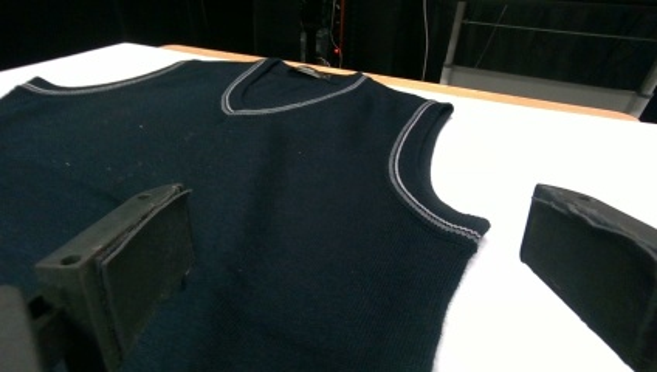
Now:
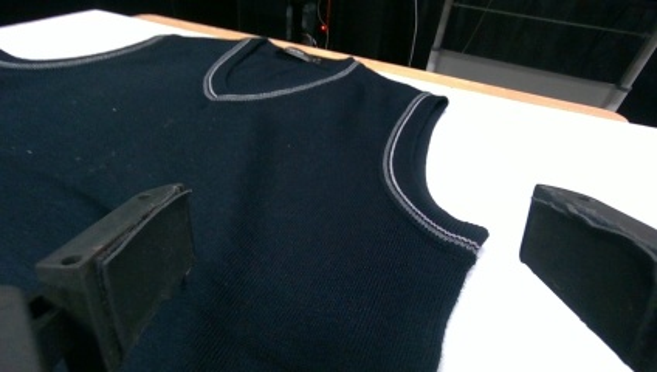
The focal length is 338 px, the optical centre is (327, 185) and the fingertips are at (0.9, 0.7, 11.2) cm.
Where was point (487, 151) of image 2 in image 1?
[492, 152]
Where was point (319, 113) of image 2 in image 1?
[329, 123]
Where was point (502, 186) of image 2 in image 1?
[506, 183]
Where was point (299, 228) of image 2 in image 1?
[308, 223]
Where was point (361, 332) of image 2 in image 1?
[364, 310]
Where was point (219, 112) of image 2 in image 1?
[235, 125]
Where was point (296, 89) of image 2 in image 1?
[307, 102]
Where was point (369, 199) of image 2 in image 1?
[375, 196]
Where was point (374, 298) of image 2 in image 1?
[376, 281]
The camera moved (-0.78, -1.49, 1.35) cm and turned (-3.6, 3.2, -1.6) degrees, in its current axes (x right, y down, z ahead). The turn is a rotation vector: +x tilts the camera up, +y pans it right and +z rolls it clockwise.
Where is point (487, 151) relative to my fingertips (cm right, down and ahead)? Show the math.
In image 1: (492, 152)
Lens distortion: small
With the camera's turn undone = (492, 152) rotated by (3.6, -3.2, 1.6) degrees = (471, 136)
Disparity in x = 471 - 487 = -16 px
Pixels from centre = 471 - 327 = 144 px
Depth = (focal length * move right - pixels from centre * move ahead) / disparity = (338 * (-0.78) - 144 * 1.35) / (-16) = (-263.64 - 194.4) / (-16) = -458.04 / (-16) = 28.6 cm
Right of the camera = (x - centre x) * depth / focal length = (487 - 327) * 28.6 / 338 = 13.5 cm
Down from the camera = (y - centre y) * depth / focal length = (151 - 185) * 28.6 / 338 = -2.9 cm
From the fingertips = (right, down, depth) - fingertips = (13.5, -2.9, 28.6) - (0.9, 0.7, 11.2) = (12.6, -3.6, 17.4) cm
Between the fingers? no
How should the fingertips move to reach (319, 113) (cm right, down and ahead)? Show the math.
In image 1: (329, 123)
Lens distortion: small
With the camera's turn undone = (329, 123) rotated by (3.6, -3.2, 1.6) degrees = (312, 100)
Disparity in y = 100 - 113 = -13 px
Pixels from centre = 100 - 185 = -85 px
Depth = (focal length * move down - pixels from centre * move ahead) / disparity = (338 * (-1.49) - (-85) * 1.35) / (-13) = (-503.62 - (-114.75)) / (-13) = -388.87 / (-13) = 29.9 cm
Right of the camera = (x - centre x) * depth / focal length = (319 - 327) * 29.9 / 338 = -0.7 cm
Down from the camera = (y - centre y) * depth / focal length = (113 - 185) * 29.9 / 338 = -6.4 cm
From the fingertips = (right, down, depth) - fingertips = (-0.7, -6.4, 29.9) - (0.9, 0.7, 11.2) = (-1.6, -7.1, 18.7) cm
Between the fingers? no
